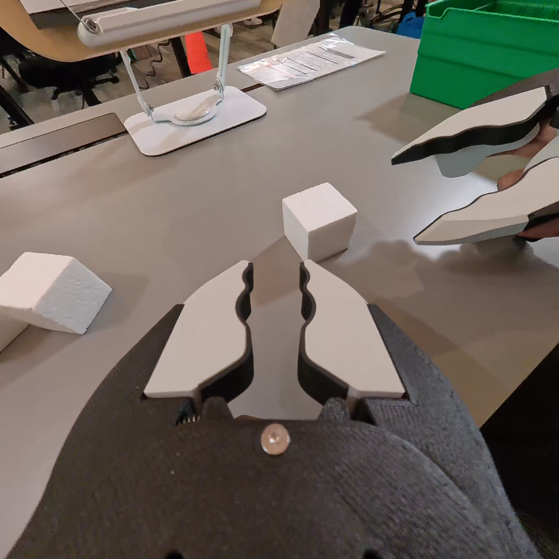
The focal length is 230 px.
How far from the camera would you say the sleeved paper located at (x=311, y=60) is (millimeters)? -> The depth is 536 millimeters.
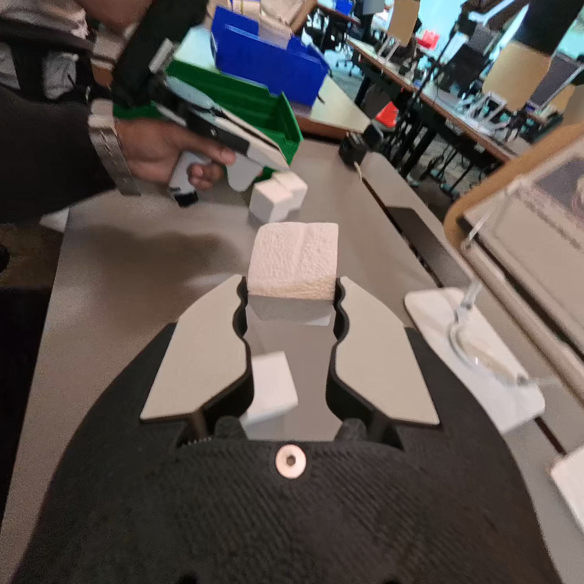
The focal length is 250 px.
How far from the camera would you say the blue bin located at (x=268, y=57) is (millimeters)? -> The depth is 605 millimeters.
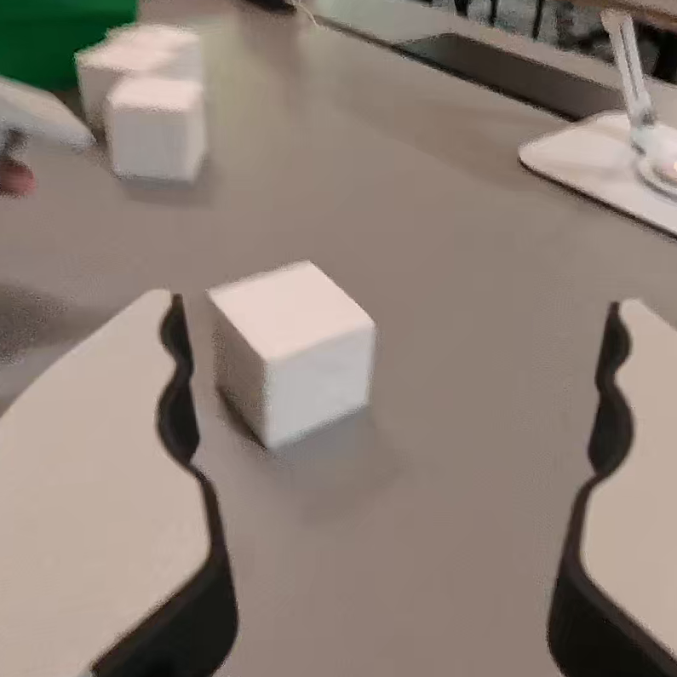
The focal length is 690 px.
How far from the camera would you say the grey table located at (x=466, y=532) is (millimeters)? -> The depth is 249 millimeters.
